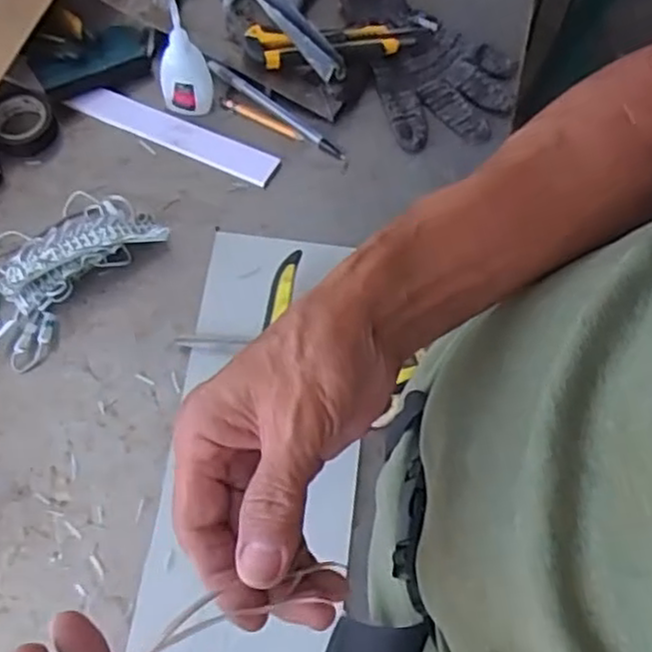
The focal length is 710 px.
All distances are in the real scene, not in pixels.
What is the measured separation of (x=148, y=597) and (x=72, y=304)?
24.0 cm

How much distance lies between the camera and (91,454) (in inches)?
20.38

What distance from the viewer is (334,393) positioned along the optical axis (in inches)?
10.93

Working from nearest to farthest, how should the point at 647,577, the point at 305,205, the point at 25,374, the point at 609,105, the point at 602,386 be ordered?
the point at 647,577
the point at 602,386
the point at 609,105
the point at 25,374
the point at 305,205

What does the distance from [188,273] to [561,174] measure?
32.7cm

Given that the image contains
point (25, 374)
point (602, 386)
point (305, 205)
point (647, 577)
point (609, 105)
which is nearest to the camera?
point (647, 577)

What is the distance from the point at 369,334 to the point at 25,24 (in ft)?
1.733

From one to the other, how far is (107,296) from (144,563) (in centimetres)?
21.6

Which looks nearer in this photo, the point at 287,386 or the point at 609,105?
the point at 287,386

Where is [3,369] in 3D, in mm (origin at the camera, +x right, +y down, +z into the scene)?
(-252, 34, 544)

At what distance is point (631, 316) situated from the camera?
0.954 feet

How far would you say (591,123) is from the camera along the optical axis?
0.357 m

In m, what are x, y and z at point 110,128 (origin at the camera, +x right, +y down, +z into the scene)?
(-0.194, -0.177, 0.637)

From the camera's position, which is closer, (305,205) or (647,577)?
(647,577)

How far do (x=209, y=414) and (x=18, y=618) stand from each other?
0.970 feet

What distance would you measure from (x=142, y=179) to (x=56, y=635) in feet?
1.459

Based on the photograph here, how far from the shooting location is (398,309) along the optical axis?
313mm

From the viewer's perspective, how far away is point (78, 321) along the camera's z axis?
1.853 feet

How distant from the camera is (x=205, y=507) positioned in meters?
0.281

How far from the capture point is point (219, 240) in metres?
0.598

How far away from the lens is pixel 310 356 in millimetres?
281

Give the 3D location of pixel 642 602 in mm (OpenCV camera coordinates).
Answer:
(110, 97, 252)

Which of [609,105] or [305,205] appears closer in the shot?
[609,105]
